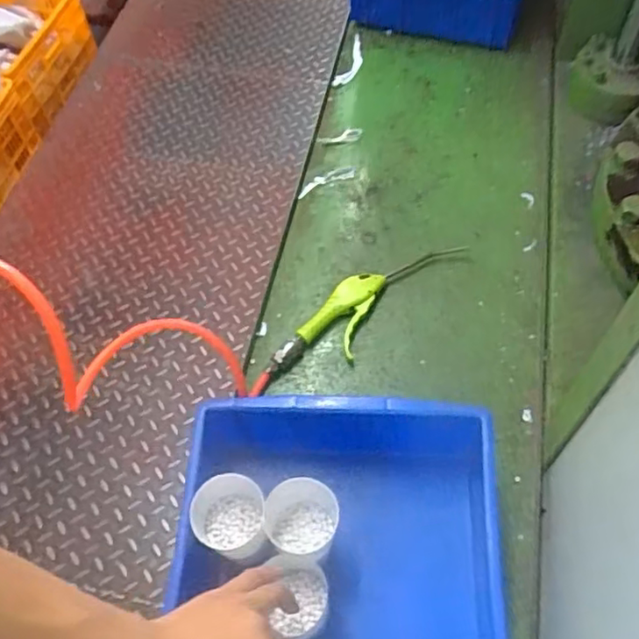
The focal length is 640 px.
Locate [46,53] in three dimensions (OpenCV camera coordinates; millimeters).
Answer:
(-765, -743, 1785)

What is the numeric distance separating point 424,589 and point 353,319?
298mm

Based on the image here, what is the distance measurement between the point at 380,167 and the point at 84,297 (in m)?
0.669

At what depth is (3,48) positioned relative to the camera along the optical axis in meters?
1.715

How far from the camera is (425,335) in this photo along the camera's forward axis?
73.2cm

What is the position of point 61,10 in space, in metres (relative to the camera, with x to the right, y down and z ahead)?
(-0.734, -0.879, 1.817)

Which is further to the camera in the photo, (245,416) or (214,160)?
(214,160)

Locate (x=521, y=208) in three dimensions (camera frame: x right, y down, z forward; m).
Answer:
(0.260, -0.143, 0.815)

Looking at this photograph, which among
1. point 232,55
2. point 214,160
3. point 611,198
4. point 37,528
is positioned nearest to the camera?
point 37,528

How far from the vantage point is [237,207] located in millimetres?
1344

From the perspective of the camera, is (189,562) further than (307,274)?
No

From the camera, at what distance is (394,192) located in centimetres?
84.8

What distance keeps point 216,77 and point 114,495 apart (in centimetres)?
139.2

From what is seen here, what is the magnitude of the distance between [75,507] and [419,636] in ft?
1.276

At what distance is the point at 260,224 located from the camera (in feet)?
4.288

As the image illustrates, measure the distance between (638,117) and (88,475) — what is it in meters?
0.740

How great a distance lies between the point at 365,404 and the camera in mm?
592

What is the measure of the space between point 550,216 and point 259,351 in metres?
0.402

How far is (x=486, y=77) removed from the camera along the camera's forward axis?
973 mm

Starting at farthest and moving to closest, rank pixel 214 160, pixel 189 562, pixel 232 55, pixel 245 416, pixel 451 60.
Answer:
1. pixel 232 55
2. pixel 214 160
3. pixel 451 60
4. pixel 245 416
5. pixel 189 562

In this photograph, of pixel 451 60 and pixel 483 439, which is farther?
pixel 451 60

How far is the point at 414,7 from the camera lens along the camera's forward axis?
968 millimetres

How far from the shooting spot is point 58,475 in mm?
331
